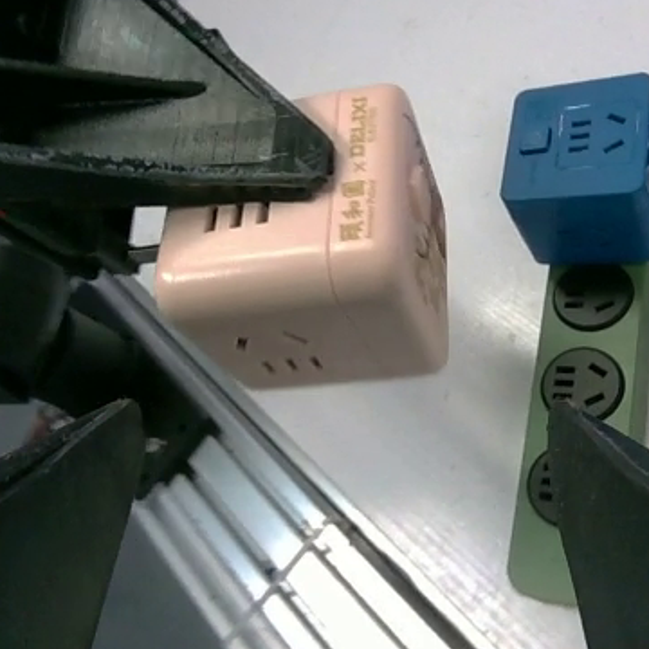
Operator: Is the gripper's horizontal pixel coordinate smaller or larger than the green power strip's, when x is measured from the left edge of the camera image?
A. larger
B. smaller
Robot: B.
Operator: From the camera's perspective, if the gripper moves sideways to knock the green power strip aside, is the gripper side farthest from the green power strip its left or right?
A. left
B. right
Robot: A.
